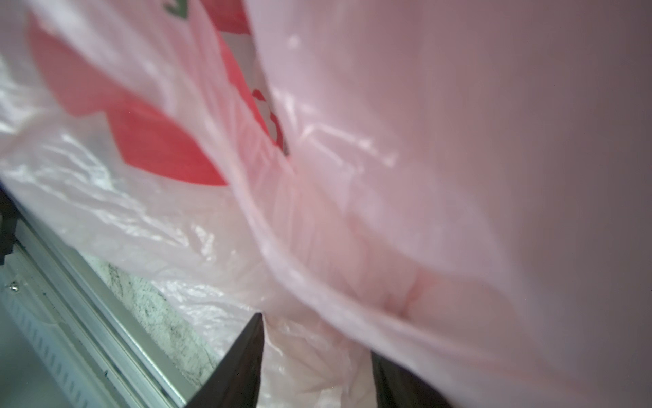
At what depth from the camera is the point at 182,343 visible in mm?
159

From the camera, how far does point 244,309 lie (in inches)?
4.25

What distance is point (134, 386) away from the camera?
185 mm

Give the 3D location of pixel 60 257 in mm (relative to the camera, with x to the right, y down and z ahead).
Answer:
(-230, 50, 204)

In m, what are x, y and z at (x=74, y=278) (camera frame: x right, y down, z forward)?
(-0.213, 0.067, 0.199)

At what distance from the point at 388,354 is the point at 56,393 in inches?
13.98

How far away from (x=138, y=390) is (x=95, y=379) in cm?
5.7

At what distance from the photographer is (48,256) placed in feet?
0.69

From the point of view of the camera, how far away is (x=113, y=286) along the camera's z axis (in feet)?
0.59

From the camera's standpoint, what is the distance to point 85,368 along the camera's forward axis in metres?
0.21

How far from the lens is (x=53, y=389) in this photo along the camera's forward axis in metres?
0.23

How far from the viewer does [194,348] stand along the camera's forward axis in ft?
0.51

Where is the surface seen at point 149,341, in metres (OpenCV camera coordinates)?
(-0.127, 0.101, 0.172)

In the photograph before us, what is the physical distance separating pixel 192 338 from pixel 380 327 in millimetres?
138

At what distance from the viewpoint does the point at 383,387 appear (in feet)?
0.25
